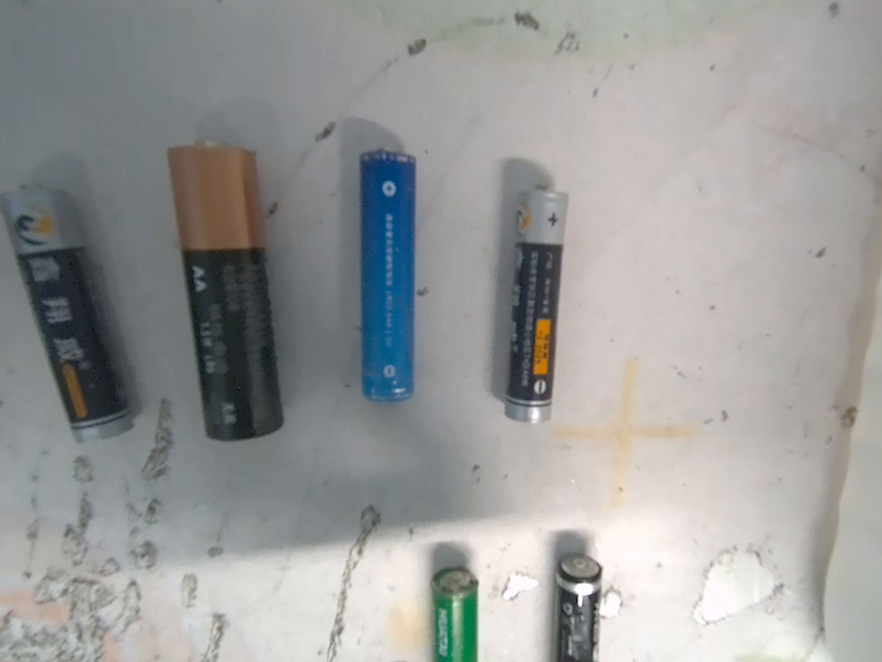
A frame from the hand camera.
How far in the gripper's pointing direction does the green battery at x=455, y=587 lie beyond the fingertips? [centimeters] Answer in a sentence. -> The axial distance from the jaws to the green battery at x=455, y=587 is 2.2 centimeters.
